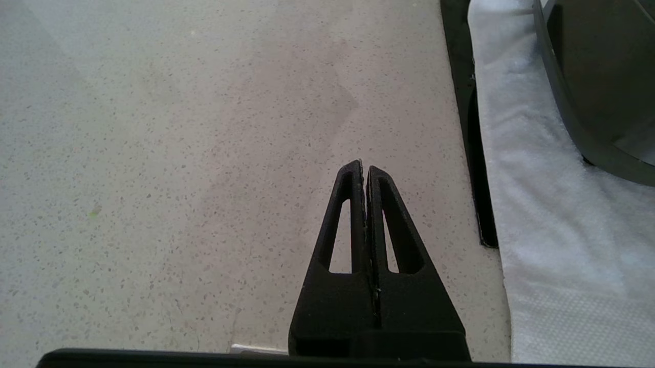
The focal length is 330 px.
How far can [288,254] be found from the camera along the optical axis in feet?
0.96

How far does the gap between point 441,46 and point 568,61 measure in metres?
0.16

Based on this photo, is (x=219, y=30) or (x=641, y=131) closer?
(x=641, y=131)

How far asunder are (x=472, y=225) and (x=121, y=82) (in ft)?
1.40

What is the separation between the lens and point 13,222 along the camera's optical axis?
0.989ft

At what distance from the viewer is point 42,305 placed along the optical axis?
26.6 cm

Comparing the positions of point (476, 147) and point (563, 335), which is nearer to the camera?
point (563, 335)

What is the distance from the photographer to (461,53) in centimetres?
44.3

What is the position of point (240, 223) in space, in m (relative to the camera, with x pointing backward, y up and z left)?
(-0.307, -0.031, 0.081)

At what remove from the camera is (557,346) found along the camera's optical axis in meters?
0.26

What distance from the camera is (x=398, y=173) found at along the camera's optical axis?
13.49 inches

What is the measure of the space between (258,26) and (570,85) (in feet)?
1.29

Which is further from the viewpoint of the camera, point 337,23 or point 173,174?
point 337,23

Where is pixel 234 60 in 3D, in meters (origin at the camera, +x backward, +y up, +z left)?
(-0.427, 0.167, 0.120)

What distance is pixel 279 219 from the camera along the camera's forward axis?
1.018ft

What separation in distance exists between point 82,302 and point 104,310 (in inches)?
0.82

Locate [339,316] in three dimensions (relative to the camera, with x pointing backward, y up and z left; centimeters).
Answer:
(-7.4, -2.8, -0.3)

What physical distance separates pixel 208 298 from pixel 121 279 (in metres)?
0.08

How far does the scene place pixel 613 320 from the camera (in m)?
0.26

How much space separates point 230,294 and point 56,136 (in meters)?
0.27

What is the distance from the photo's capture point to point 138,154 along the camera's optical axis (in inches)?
13.46
